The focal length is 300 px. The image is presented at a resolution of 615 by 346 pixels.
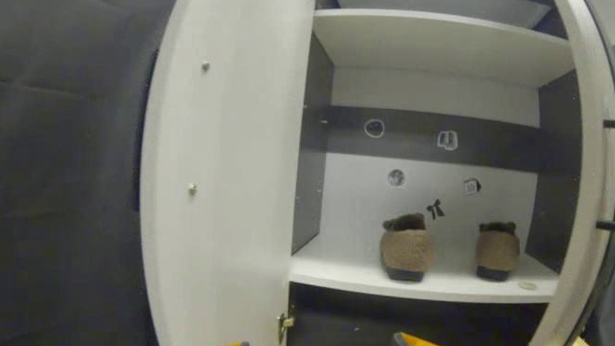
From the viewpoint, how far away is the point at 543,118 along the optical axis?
524 millimetres

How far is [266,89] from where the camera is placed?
0.999ft

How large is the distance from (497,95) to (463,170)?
226 mm

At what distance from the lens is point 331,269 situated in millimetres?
452

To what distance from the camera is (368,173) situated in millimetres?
683

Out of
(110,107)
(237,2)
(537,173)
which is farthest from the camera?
(110,107)

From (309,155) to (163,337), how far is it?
0.441m

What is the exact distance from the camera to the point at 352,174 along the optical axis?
0.695m

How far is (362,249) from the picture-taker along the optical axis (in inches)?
22.71

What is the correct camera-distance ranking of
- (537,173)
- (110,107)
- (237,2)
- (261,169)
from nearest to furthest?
(237,2) < (261,169) < (537,173) < (110,107)

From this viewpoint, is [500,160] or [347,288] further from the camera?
[500,160]

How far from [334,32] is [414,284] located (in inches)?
20.36

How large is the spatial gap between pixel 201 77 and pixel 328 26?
38.6 centimetres

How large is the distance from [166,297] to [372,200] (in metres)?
0.569

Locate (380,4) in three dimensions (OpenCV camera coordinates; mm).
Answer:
(149, -404, 518)

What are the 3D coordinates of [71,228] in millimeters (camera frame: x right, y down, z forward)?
(-740, 175, 700)

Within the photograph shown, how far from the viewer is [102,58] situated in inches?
30.51

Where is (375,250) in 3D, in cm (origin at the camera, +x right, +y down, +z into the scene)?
(13.9, 17.7, 57.4)

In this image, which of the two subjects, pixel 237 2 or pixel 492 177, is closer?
pixel 237 2

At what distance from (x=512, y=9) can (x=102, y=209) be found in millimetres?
1273

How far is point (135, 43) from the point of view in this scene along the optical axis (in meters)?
0.904

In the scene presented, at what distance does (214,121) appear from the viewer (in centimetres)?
22.0

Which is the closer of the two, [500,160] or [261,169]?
[261,169]
